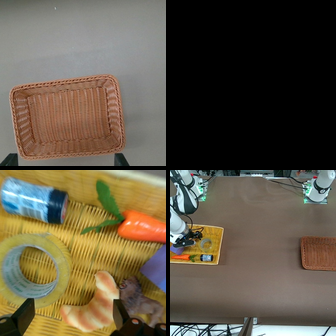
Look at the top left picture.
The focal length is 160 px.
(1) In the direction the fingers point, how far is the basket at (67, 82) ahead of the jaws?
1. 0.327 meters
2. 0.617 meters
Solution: 1.
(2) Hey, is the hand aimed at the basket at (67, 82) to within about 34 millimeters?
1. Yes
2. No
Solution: 2.
